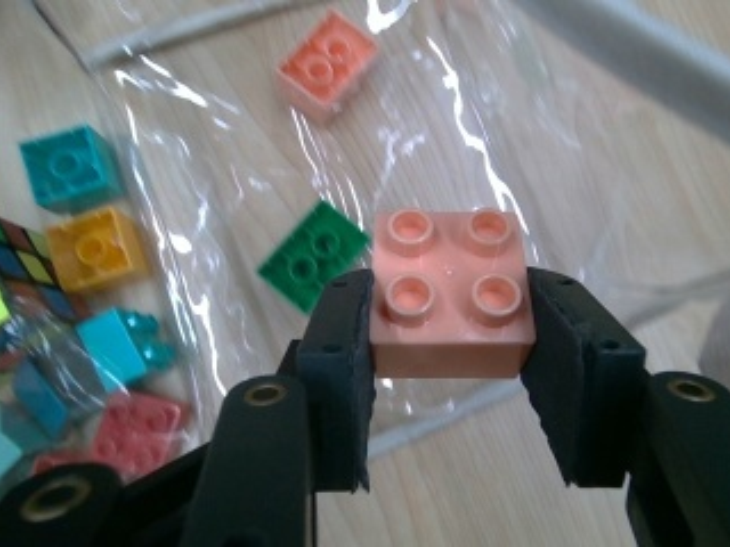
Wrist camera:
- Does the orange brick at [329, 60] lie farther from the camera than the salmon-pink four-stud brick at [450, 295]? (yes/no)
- Yes.
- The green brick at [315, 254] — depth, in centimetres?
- 23.7 centimetres.
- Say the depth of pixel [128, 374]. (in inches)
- 8.6 inches.
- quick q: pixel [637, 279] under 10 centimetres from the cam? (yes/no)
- No.
